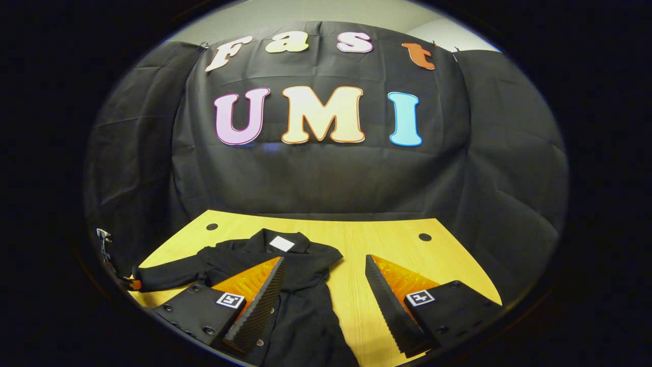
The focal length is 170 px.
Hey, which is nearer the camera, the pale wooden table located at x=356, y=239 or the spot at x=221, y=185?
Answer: The pale wooden table located at x=356, y=239 is nearer.
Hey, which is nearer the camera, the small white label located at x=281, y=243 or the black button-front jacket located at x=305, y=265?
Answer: The black button-front jacket is nearer.
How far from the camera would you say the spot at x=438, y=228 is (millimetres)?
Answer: The depth is 540mm.
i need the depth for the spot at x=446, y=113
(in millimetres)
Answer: 564mm, roughly.
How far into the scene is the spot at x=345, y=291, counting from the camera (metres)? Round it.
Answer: Maybe 0.32m.
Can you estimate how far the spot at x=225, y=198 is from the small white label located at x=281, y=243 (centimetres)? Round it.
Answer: Close to 48cm.
